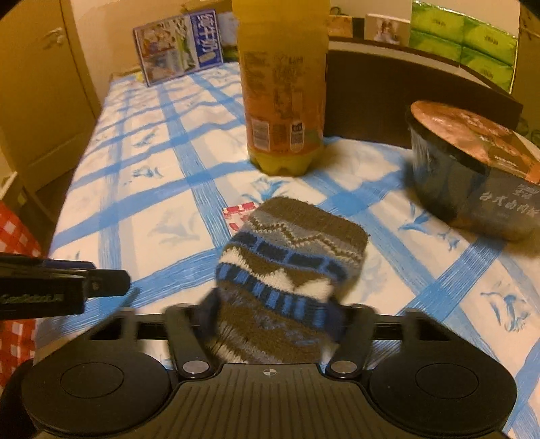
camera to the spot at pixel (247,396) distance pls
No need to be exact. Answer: 5 centimeters
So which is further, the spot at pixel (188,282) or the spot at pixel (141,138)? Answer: The spot at pixel (141,138)
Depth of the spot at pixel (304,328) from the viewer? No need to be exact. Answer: 11 centimeters
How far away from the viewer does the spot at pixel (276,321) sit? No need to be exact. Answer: 12 centimeters
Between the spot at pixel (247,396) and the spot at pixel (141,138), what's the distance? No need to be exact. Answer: 43 centimeters
